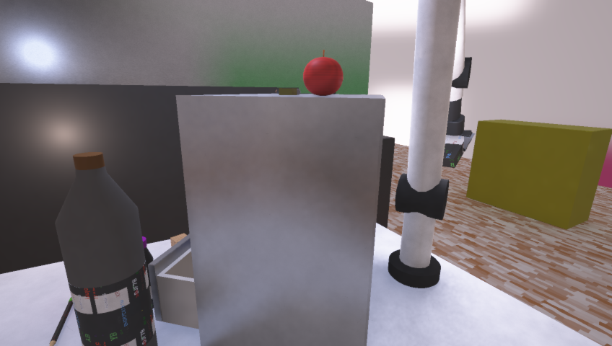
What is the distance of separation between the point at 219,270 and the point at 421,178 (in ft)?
1.289

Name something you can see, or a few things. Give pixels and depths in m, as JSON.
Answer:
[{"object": "bottle", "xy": [105, 259], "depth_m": 0.364}]

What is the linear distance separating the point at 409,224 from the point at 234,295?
37.1 cm

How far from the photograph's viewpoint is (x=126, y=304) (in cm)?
39.1

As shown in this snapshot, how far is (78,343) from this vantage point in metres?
0.477

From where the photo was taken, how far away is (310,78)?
1.425 ft

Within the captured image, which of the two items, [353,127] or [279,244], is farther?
[279,244]

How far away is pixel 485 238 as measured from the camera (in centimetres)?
218.5

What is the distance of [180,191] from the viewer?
113.9 centimetres

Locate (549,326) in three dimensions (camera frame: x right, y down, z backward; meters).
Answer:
(0.421, 0.265, -0.523)

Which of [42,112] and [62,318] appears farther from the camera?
[42,112]

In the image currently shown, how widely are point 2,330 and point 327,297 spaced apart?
549mm

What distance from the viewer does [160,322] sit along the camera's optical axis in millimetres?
521

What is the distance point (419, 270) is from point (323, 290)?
312 mm

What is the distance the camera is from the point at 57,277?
0.643 m

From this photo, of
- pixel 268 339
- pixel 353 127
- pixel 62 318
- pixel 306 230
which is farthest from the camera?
pixel 62 318

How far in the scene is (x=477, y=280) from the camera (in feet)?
2.130

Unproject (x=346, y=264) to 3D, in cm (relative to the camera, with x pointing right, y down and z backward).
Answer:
(5.0, 11.3, -37.6)
